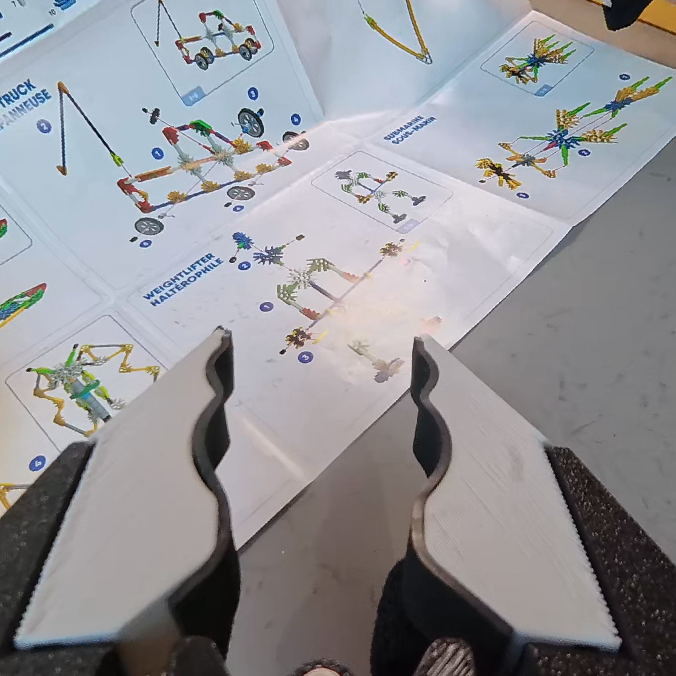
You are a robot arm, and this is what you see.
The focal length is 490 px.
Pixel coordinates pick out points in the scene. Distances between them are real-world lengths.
Euclidean the point at (515, 301)–the point at (216, 525) = 196 mm
the point at (515, 301) minus the point at (216, 525) depth = 162 mm
the point at (211, 105) z-depth = 308 mm
range offset the point at (473, 74) behind the point at (268, 575) = 211 mm
the point at (170, 672) camera distance = 56 mm
range to the point at (88, 591) = 62 mm
distance between the point at (170, 672) and the point at (268, 575) = 108 mm
